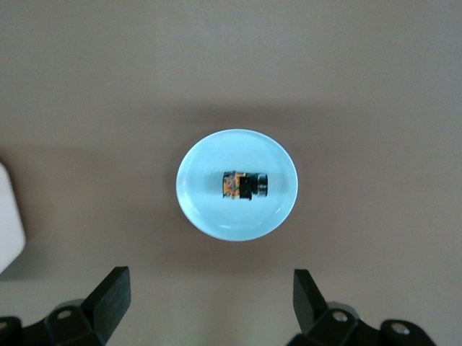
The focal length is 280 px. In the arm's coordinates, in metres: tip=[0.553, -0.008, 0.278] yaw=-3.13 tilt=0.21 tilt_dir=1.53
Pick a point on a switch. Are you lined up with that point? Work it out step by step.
Switch: at (242, 185)
Where the gripper would land: (225, 154)
Gap right in the image ≈ 0.026 m
Gap up in the image ≈ -0.039 m
Image right, in the arm's axes = (cos(yaw), sin(yaw)) = (cos(-3.13), sin(-3.13)) = (-1.000, -0.012)
Image up, in the arm's axes = (-sin(yaw), cos(yaw)) = (0.012, -1.000)
Move = gap right * image right + gap up * image up = 0.026 * (-1.000, -0.012) + (-0.039) * (0.012, -1.000) = (-0.026, 0.039) m
Target = tip + move = (0.553, -0.008) + (-0.026, 0.039) = (0.527, 0.031) m
Length of the move = sqrt((-0.026)^2 + 0.039^2) = 0.047 m
Lined up (within 0.02 m)? 0.047 >= 0.02, so no
